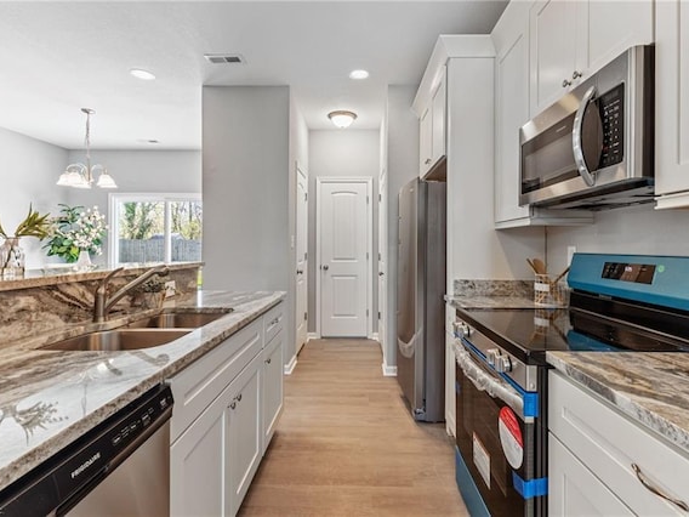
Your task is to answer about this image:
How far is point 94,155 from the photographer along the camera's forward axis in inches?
254

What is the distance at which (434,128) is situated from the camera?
8.66ft

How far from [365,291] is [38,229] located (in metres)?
4.04

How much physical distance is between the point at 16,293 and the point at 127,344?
43cm

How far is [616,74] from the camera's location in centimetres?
116

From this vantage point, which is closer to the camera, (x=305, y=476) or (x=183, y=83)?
(x=305, y=476)

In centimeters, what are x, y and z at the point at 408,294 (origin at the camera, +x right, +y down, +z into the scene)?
(48, 27, 286)

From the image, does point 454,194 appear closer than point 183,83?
Yes

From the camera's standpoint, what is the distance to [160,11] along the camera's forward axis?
264cm

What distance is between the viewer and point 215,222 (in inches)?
148

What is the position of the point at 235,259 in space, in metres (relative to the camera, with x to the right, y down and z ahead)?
(-1.07, 0.01, 3.76)

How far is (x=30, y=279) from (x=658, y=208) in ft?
6.53

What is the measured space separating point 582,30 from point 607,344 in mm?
1150

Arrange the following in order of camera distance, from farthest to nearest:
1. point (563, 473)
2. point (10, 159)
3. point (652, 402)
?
point (10, 159) > point (563, 473) > point (652, 402)

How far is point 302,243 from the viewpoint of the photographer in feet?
15.3

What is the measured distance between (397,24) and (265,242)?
2.17 m

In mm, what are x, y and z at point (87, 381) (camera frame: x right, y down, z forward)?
(-579, 278, 863)

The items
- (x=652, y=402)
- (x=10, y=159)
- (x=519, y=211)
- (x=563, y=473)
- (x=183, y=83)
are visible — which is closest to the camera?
(x=652, y=402)

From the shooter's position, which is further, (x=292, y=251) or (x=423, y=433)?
(x=292, y=251)

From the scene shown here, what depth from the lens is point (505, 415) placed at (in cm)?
121

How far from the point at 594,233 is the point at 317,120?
3725 millimetres

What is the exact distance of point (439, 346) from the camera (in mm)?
2640

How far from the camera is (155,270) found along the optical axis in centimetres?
184
